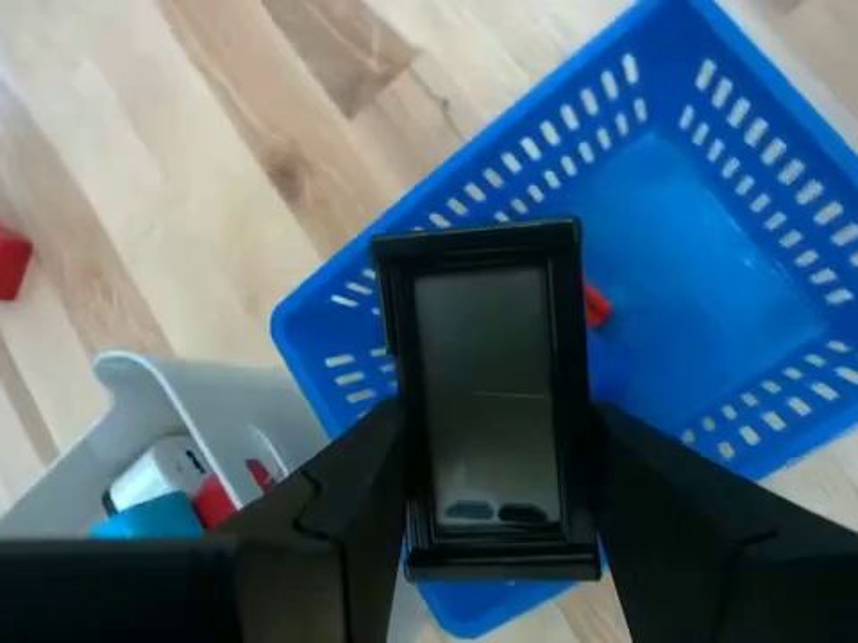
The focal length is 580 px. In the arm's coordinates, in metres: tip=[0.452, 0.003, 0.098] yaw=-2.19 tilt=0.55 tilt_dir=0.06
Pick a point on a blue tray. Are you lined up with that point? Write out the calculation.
Blue tray: at (765, 233)
Going straight down, the gripper lands at: (499, 424)
Offset right in the image: about 0.060 m
Offset up in the image: about 0.052 m
Image right, in the arm's axes = (cos(yaw), sin(yaw)) = (cos(-2.19), sin(-2.19)) = (-0.580, -0.814)
Image up, in the arm's axes = (-sin(yaw), cos(yaw)) = (0.814, -0.580)
Move = offset right * image right + offset up * image up = 0.060 * (-0.580, -0.814) + 0.052 * (0.814, -0.580) = (0.008, -0.079) m
Target = tip + move = (0.452, 0.003) + (0.008, -0.079) = (0.460, -0.076) m
Length of the move = sqrt(0.008^2 + (-0.079)^2) = 0.079 m
Lined up (within 0.02 m)? 0.079 >= 0.02, so no
